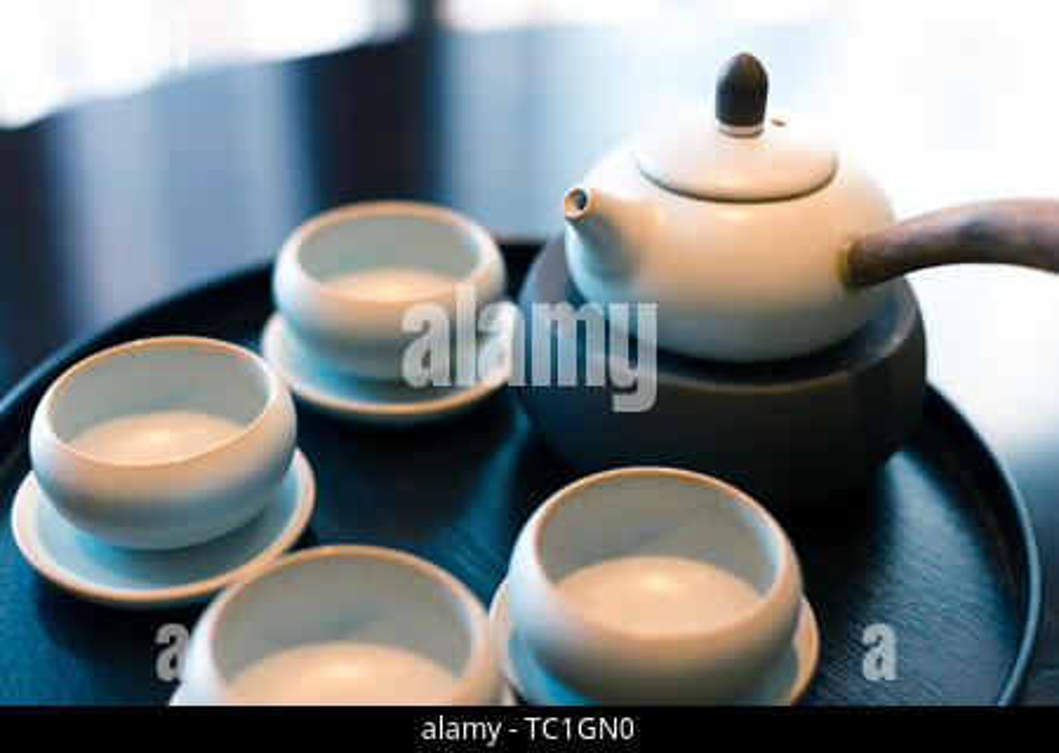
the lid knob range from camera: 22 in.
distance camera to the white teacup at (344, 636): 20 in.
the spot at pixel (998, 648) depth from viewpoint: 21 in.
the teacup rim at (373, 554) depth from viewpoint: 20 in.
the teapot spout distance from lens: 22 in.
